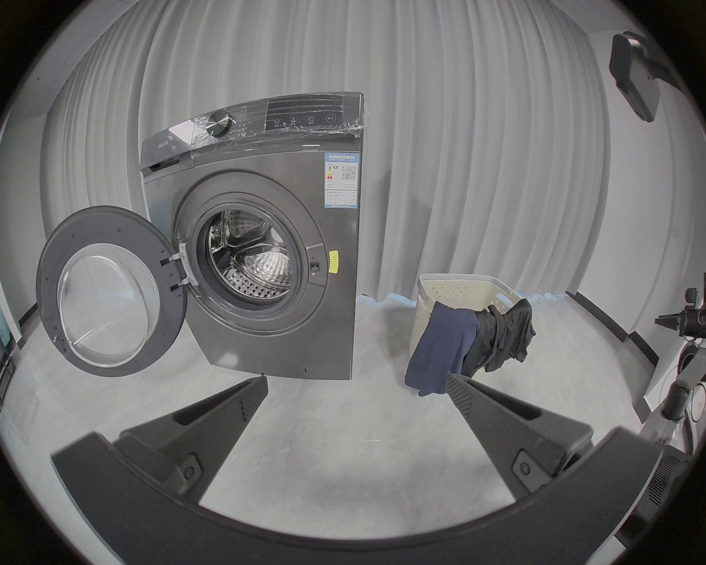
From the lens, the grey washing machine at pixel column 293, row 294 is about 48.4cm away.
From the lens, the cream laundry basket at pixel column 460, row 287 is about 73.7cm away.
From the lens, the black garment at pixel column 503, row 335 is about 48.9cm away.
